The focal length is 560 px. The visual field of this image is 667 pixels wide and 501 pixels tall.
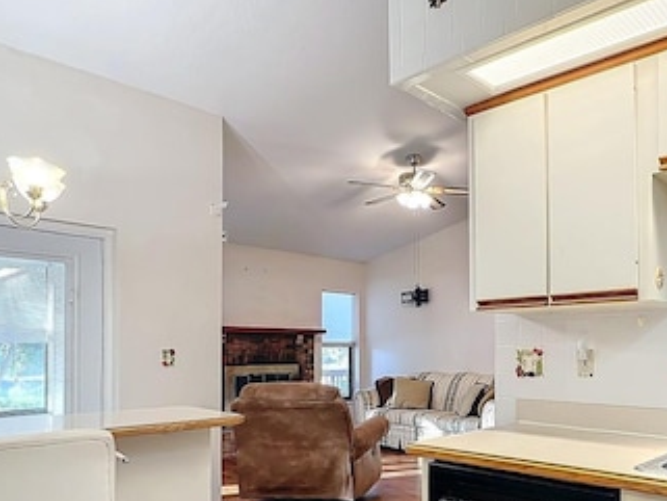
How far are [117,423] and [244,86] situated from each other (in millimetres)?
2511

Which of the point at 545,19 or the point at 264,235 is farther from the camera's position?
the point at 264,235

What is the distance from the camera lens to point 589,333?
2.03 metres

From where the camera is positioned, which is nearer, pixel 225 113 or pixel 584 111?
pixel 584 111

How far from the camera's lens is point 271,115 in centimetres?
462

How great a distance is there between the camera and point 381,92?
4.22 m

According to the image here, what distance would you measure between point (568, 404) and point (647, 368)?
1.13 feet

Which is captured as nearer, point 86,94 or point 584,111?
point 584,111

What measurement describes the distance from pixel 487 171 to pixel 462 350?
5450 millimetres

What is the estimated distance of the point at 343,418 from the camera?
4137 millimetres

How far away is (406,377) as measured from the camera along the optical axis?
7630 millimetres

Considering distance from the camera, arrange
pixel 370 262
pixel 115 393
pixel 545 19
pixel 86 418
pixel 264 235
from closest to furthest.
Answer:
pixel 545 19
pixel 86 418
pixel 115 393
pixel 264 235
pixel 370 262

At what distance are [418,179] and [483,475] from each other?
152 inches

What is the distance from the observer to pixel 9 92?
3.87 metres

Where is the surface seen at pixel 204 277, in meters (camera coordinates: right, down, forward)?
(-0.89, 0.24, 4.44)

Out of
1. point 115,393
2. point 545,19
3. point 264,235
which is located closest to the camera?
point 545,19

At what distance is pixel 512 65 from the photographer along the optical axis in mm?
1939

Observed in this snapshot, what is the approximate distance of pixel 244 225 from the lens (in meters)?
6.94

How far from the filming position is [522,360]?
2248mm

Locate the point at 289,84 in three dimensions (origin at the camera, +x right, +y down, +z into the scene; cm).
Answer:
(-23, -108, 420)

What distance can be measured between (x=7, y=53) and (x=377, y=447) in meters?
3.49

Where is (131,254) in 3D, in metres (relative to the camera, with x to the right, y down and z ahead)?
(-1.28, 0.08, 4.15)

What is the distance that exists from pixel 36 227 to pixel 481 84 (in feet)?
9.57
